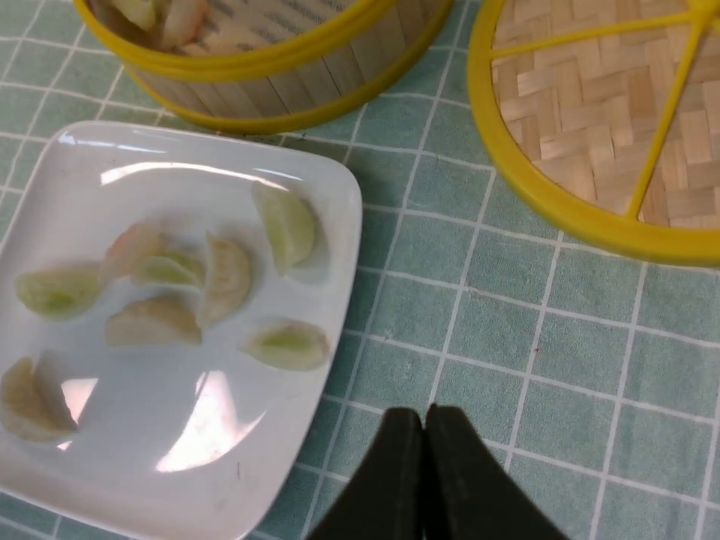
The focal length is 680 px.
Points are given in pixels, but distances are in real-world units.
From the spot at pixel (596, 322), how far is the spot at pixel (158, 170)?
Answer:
295 millimeters
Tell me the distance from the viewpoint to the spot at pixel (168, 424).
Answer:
401 millimeters
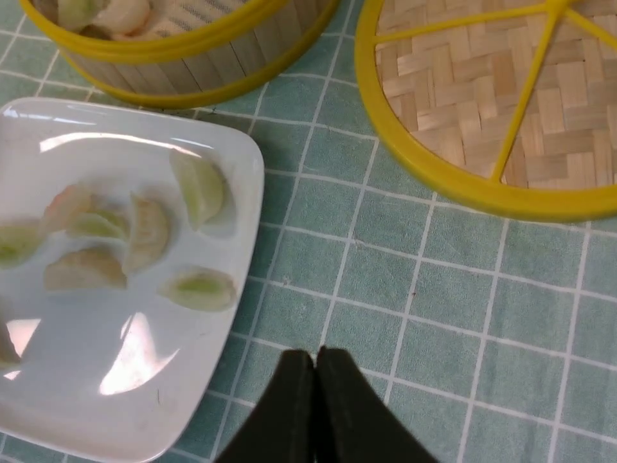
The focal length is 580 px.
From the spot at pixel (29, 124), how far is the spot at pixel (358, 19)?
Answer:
268 millimeters
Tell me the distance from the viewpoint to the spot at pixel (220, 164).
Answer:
411 millimeters
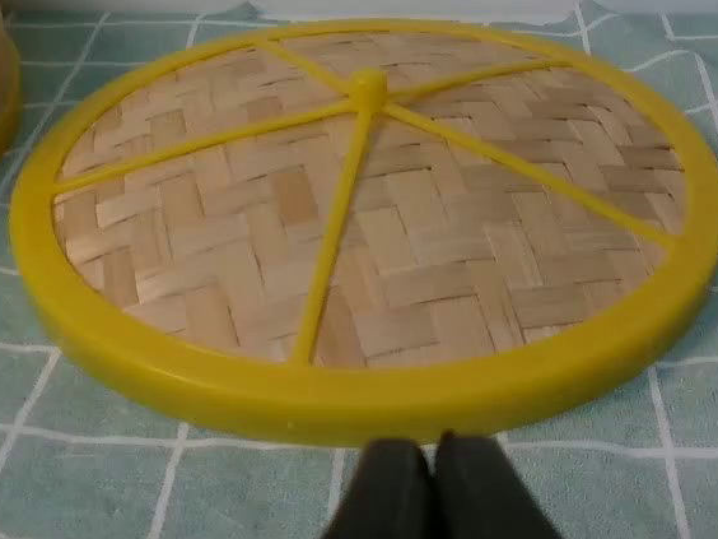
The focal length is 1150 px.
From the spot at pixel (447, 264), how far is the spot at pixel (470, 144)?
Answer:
59 millimeters
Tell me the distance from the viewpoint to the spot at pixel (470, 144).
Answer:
401 millimeters
